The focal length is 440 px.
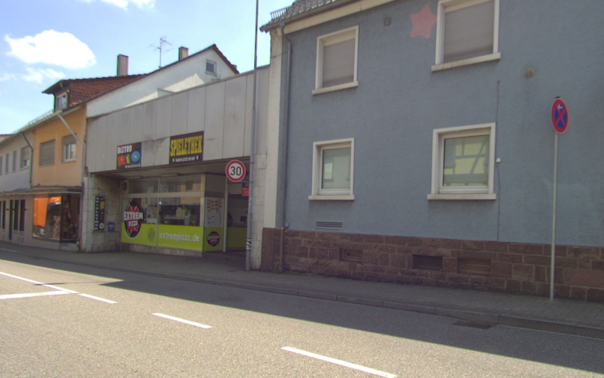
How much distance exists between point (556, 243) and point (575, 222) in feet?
1.61

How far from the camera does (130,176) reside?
20287mm

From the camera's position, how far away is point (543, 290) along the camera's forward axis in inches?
308

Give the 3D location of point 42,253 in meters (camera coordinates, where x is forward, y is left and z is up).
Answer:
(21.63, 12.49, -3.05)

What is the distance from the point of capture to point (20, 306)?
24.2 feet

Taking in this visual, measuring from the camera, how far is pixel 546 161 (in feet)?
26.4

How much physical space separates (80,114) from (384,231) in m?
17.8

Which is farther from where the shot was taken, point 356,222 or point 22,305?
point 356,222

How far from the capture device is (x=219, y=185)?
17.6 m

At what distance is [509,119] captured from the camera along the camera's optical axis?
8.54m

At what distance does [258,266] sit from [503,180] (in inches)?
274

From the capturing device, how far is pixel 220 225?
17.6m

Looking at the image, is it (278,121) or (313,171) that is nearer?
(313,171)

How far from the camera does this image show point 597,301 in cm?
726

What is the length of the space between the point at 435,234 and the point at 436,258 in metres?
0.52

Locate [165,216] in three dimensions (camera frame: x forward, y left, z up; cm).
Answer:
(2346, 714, -143)

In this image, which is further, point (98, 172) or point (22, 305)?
point (98, 172)

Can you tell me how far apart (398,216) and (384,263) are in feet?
3.54

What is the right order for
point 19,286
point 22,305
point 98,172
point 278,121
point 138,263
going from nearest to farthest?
point 22,305 → point 19,286 → point 278,121 → point 138,263 → point 98,172

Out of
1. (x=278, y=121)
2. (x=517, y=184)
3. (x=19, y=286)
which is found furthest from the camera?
(x=278, y=121)

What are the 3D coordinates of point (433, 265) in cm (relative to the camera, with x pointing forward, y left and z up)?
(945, -285, -161)

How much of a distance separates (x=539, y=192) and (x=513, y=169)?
0.62 m

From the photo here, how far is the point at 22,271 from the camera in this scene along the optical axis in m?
14.0
